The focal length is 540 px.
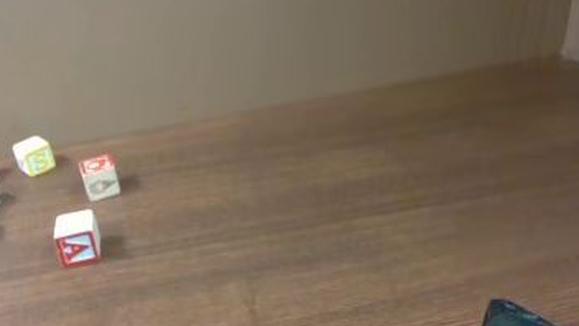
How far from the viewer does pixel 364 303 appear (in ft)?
1.182

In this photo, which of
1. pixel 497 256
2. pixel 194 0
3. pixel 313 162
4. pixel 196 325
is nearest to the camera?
pixel 196 325

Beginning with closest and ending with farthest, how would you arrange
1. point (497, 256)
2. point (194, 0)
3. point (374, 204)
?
point (497, 256)
point (374, 204)
point (194, 0)

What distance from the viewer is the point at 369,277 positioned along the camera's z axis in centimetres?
38.2

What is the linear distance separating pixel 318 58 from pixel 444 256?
0.317m

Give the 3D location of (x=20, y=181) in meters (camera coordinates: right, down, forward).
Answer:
(-0.281, 0.021, 0.529)

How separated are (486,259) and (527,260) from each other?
0.026 meters

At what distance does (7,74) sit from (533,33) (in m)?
0.637

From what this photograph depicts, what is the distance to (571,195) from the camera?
454 millimetres

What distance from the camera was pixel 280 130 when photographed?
1.939 ft

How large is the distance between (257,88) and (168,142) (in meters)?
0.127

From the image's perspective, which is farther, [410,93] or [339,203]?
[410,93]

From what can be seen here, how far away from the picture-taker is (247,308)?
0.361m

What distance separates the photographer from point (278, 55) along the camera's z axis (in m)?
0.623

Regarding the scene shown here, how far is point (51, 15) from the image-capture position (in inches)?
20.86

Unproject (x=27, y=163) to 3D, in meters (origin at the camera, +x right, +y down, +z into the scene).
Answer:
(-0.274, 0.002, 0.530)

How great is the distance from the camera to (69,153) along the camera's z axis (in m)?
0.579

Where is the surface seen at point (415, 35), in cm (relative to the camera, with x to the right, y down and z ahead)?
(15.0, -15.5, 66.1)

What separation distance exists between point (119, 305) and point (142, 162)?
211mm

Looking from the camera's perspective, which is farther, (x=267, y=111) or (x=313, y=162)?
(x=267, y=111)

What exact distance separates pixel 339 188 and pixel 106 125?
292 millimetres

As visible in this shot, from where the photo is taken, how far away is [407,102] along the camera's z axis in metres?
0.633

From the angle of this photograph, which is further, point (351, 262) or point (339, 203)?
point (339, 203)
